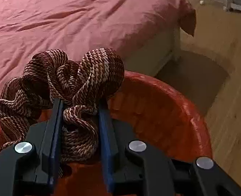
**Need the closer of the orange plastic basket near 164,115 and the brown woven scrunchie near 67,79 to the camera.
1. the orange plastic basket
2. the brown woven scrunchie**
2

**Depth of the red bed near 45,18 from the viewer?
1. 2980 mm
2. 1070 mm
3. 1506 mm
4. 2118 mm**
2

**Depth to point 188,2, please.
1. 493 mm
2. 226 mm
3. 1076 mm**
3

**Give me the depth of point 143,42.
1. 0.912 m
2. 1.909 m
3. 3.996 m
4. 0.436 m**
1

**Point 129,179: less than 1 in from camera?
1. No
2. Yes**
1

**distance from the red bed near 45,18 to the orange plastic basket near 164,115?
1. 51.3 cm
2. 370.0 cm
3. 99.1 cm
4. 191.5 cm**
3

